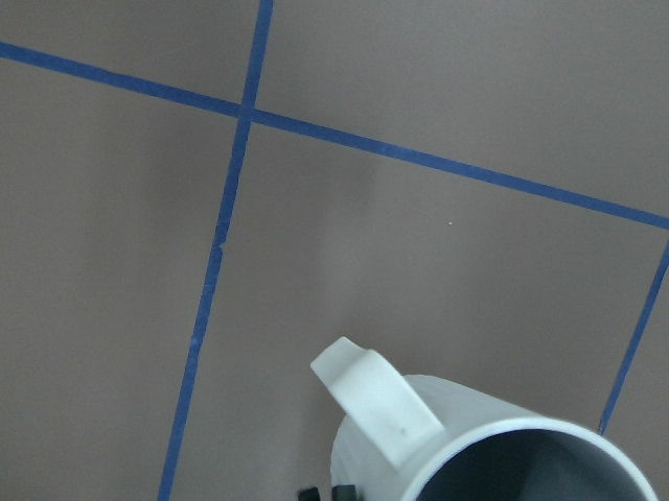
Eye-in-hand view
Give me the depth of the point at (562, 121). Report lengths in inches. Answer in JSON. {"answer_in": 15.7}
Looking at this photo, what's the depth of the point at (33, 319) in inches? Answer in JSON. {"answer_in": 14.5}
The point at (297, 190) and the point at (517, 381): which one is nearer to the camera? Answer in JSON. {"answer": "point at (297, 190)"}
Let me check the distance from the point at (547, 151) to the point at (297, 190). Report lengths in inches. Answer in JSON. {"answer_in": 8.2}
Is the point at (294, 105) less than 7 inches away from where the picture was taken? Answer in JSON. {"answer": false}
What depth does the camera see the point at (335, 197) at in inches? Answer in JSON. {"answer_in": 15.1}
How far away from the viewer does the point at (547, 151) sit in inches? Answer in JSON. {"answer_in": 15.8}
